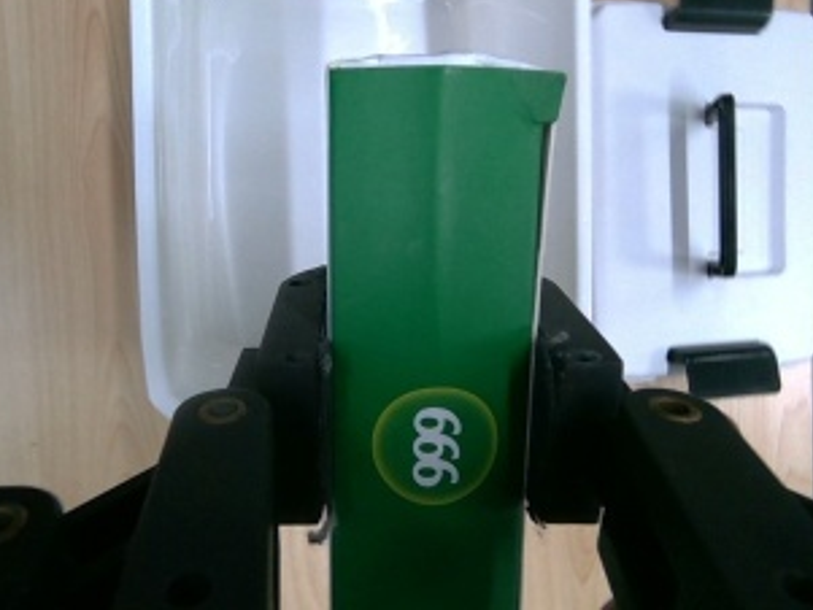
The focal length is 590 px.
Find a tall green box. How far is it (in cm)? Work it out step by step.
Position in the image: (441, 117)
Edges: (330, 333), (533, 333)
Span in pixels = 533 - 330 = 203 px
Physical span ≈ 2.8 cm
Distance = focal length · physical span / span in pixels = 590 · 2.8 / 203 = 8.1 cm
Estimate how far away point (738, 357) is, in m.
0.36
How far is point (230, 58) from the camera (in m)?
0.34
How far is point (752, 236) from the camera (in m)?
0.37
